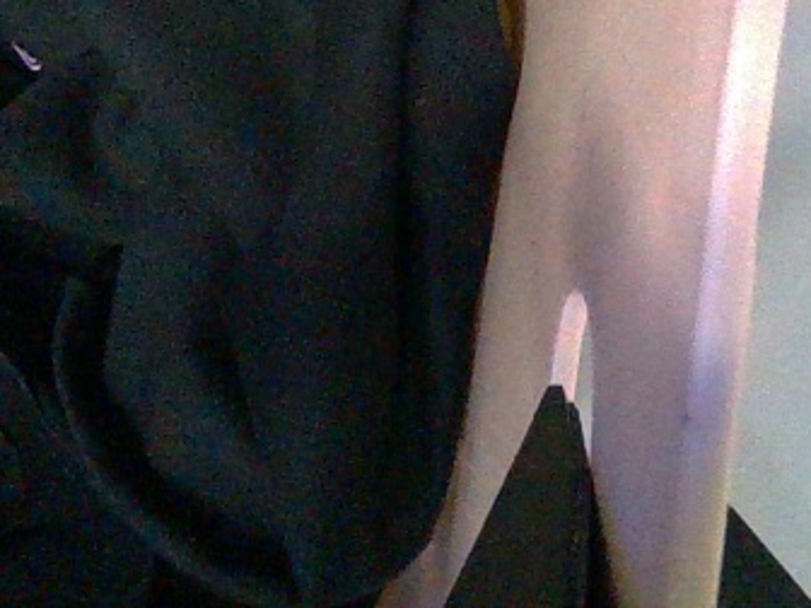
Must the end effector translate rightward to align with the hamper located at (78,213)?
no

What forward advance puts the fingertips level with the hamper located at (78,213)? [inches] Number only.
4.3

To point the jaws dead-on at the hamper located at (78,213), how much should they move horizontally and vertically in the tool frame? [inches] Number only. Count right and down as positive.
[-4.0, 1.6]

